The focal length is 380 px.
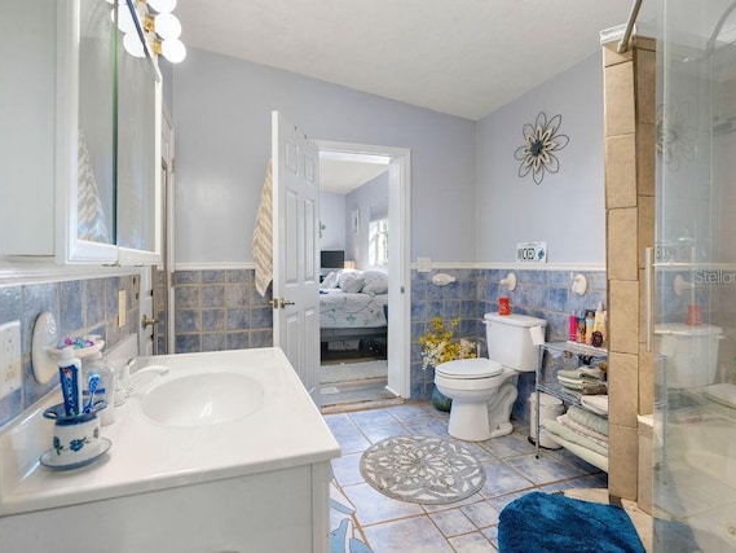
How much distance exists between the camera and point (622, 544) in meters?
1.33

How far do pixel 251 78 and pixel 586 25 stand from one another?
6.80ft

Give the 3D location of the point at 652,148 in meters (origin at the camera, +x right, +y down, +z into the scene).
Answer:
(1.12, -0.50, 1.54)

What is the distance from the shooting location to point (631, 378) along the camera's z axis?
5.21 feet

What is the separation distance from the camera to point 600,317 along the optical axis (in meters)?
2.14

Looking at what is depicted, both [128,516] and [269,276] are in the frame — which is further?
[269,276]

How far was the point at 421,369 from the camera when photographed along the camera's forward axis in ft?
10.5

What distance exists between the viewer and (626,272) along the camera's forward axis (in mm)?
1563

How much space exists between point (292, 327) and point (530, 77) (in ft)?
7.43

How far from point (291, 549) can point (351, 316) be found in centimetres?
395

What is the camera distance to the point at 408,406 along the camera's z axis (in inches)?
123

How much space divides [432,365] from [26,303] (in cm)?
287

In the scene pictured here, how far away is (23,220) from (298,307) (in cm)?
194

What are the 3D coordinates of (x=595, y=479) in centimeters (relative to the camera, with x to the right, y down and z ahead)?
(123, 110, 211)

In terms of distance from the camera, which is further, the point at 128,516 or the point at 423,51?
the point at 423,51

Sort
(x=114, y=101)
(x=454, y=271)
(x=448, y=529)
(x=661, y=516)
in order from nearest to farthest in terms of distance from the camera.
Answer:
(x=114, y=101) < (x=661, y=516) < (x=448, y=529) < (x=454, y=271)

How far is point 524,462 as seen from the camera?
227 cm

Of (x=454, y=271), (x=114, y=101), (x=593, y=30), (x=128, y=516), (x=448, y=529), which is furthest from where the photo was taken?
(x=454, y=271)

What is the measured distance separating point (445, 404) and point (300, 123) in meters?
2.39

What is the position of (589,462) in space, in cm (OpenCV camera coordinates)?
(117, 99, 207)

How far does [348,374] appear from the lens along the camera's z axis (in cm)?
392

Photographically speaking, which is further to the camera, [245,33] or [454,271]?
[454,271]

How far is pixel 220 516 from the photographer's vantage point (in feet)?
2.11
